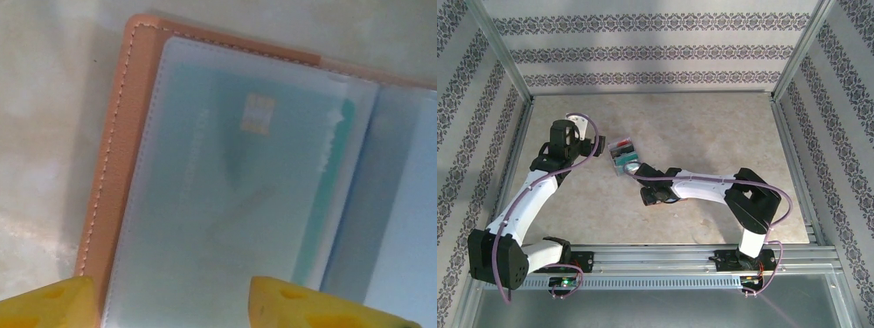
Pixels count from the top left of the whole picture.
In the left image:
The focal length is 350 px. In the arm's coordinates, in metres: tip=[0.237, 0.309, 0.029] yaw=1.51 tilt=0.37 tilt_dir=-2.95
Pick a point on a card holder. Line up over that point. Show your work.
Card holder: at (111, 169)
Spot straight below the gripper: (176, 274)
Offset right in the image ≈ -0.021 m
Offset up in the image ≈ 0.032 m
Image right, in the arm's axes = (cos(yaw), sin(yaw)) = (cos(1.51), sin(1.51)) = (0.061, 0.998)
Image up, in the arm's axes = (-sin(yaw), cos(yaw)) = (-0.998, 0.061)
Move = offset right · image right + offset up · image up = -0.021 · (0.061, 0.998) + 0.032 · (-0.998, 0.061) = (-0.033, -0.019) m
Goal = tip + move = (0.237, 0.309) + (-0.033, -0.019) = (0.204, 0.290) m
Distance to move = √((-0.033)² + (-0.019)²) = 0.038 m
Lined up already (within 0.02 m)? 0.038 ≥ 0.02, so no
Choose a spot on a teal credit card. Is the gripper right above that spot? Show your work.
Teal credit card: at (240, 186)
Spot straight below the gripper: (176, 274)
Offset right in the image ≈ 0.018 m
Offset up in the image ≈ 0.027 m
Image right, in the arm's axes = (cos(yaw), sin(yaw)) = (cos(1.51), sin(1.51)) = (0.061, 0.998)
Image up, in the arm's axes = (-sin(yaw), cos(yaw)) = (-0.998, 0.061)
Move = offset right · image right + offset up · image up = 0.018 · (0.061, 0.998) + 0.027 · (-0.998, 0.061) = (-0.026, 0.020) m
Goal = tip + move = (0.237, 0.309) + (-0.026, 0.020) = (0.211, 0.329) m
Distance to move = √((-0.026)² + 0.020²) = 0.033 m
Lined up (within 0.02 m)? 0.033 ≥ 0.02, so no
